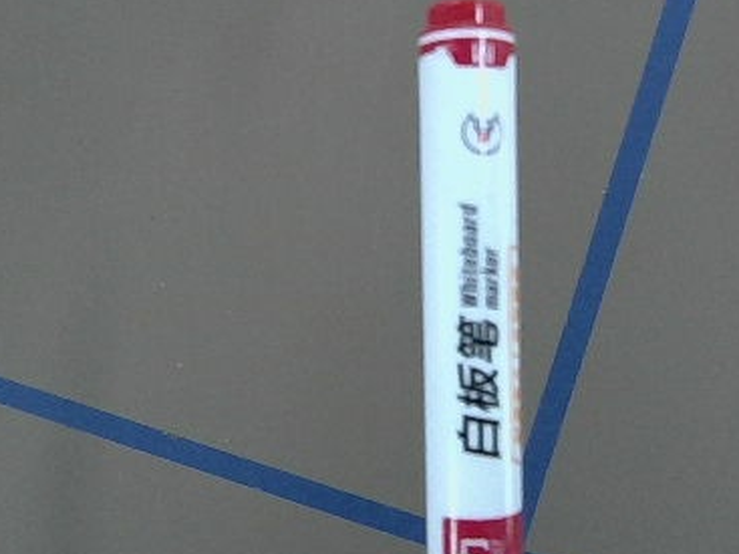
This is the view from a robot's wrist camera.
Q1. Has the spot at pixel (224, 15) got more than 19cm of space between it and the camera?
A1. yes

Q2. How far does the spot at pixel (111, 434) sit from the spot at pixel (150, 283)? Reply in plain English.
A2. It's about 6.0cm.

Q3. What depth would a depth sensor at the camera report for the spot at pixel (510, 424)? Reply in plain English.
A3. The spot at pixel (510, 424) sits about 13.0cm away.

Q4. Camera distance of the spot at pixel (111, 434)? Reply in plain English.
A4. Depth: 36.6cm.

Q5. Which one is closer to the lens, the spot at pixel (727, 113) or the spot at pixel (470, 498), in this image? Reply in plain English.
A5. Pretty sure it's the spot at pixel (470, 498).

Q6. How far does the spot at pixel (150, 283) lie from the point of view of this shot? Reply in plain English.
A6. The camera is 35.9cm from the spot at pixel (150, 283).

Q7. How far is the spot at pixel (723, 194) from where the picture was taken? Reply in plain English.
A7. 32.5cm from the camera.

